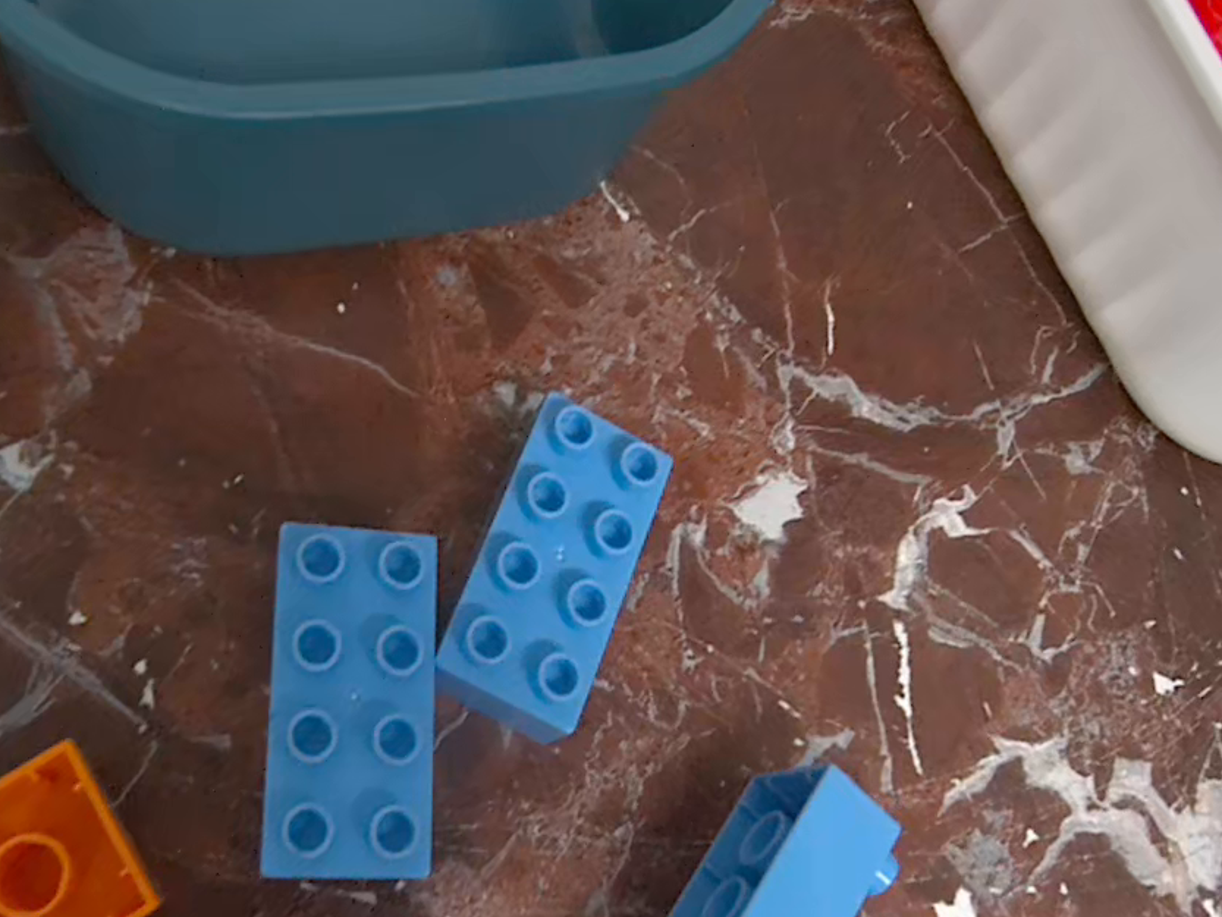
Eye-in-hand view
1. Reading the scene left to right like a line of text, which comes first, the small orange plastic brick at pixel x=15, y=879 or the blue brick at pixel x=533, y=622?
the small orange plastic brick
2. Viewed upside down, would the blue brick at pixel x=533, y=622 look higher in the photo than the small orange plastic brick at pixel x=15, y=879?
no
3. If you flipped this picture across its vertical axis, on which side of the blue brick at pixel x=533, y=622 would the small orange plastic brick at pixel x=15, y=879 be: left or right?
right
